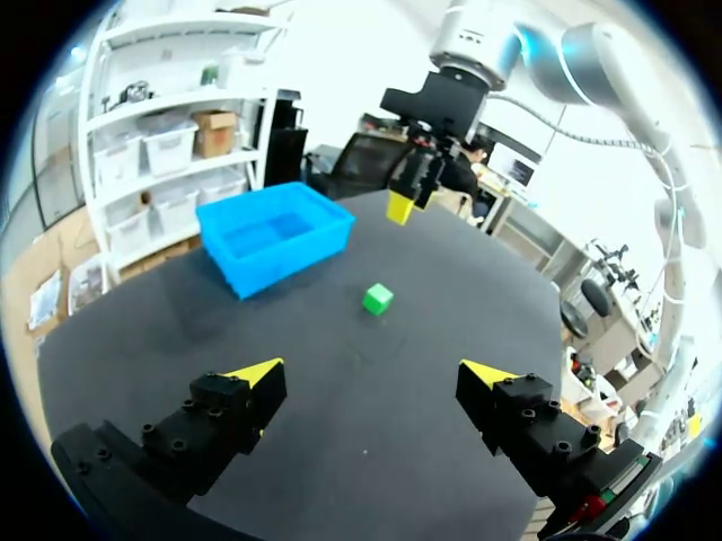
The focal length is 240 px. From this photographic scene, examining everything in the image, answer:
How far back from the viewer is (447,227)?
0.69 metres

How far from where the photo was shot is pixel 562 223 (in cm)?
211.3

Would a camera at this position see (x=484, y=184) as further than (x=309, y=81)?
Yes

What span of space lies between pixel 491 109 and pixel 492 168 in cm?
89.0

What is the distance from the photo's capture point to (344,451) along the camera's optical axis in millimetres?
194

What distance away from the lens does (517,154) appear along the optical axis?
7.134 feet

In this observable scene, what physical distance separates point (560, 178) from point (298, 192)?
9.972 ft

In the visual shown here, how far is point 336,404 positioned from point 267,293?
18.0 centimetres

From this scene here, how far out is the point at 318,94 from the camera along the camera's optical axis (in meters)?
1.71

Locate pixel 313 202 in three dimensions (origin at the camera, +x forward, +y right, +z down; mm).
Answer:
(438, -113, -143)

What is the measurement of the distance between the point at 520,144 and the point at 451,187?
70.19 inches

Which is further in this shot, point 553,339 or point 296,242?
point 553,339

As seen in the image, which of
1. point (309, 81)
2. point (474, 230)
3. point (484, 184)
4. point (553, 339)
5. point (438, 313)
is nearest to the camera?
point (438, 313)

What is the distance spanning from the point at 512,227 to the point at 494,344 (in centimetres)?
248.5

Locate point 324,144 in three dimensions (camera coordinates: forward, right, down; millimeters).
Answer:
(2171, -487, -1359)

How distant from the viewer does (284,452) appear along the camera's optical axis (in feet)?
0.57

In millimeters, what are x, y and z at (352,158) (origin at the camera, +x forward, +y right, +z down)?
(1212, -105, -655)

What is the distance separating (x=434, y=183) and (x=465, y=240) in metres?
0.40

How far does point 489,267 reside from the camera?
58.3 centimetres

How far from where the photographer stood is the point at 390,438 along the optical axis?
217 mm

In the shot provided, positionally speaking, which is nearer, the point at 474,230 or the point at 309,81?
the point at 474,230

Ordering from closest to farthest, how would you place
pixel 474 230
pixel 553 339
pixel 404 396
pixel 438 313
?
pixel 404 396 → pixel 438 313 → pixel 553 339 → pixel 474 230

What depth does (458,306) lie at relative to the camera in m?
0.42
